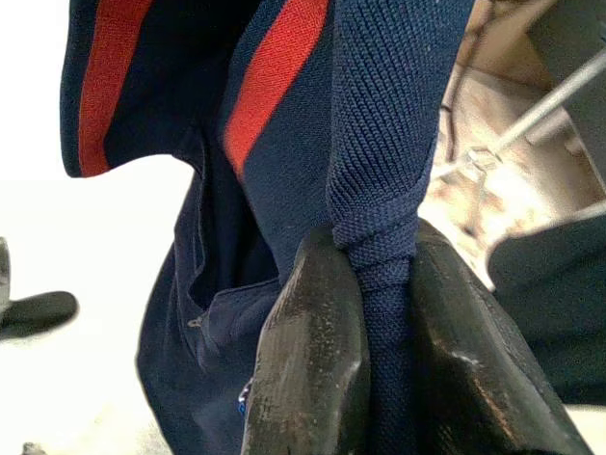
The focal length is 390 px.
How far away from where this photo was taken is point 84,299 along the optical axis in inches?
28.36

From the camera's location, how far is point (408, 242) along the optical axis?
70 millimetres

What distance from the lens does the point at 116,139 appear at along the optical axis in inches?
6.60

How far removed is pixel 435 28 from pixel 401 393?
0.060 m

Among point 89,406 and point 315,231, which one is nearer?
point 315,231

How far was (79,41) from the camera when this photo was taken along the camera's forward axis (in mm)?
128

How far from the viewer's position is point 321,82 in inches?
4.00

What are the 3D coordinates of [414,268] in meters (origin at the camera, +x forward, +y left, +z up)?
(0.069, -0.020, -0.007)

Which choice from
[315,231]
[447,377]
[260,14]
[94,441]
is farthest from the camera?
[94,441]

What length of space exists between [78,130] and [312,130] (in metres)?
0.107

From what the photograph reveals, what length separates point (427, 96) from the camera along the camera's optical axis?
67 millimetres

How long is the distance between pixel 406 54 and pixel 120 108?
13.1cm

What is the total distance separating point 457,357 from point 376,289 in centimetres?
1.7

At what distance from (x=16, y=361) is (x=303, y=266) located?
0.779 m

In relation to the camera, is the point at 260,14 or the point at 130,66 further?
the point at 130,66

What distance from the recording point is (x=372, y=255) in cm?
6.9

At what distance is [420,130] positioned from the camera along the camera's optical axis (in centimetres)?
6.8

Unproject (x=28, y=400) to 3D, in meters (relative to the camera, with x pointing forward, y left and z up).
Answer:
(0.631, 0.441, -0.278)

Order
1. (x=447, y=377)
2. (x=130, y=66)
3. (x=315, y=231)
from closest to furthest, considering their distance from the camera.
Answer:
(x=447, y=377), (x=315, y=231), (x=130, y=66)

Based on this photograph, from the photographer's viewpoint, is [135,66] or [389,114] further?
[135,66]

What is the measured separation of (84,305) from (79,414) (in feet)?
0.603

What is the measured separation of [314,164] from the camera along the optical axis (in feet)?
0.357

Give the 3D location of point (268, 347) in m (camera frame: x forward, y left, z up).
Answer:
(0.062, 0.005, -0.019)
